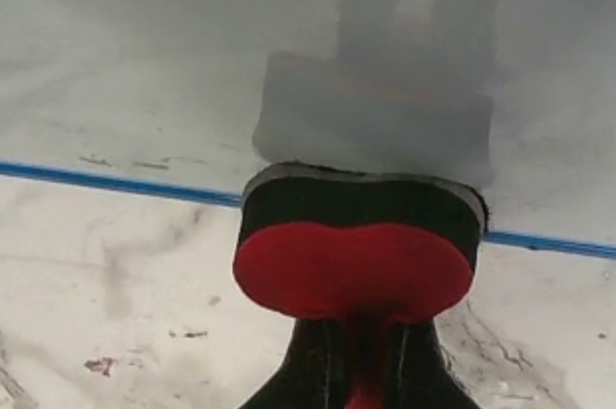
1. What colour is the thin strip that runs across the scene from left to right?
The thin strip is blue.
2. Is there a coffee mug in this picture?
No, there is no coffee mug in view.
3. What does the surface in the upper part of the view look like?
It is a smooth, pale grey-white surface with a faint reflection or shadow on it.
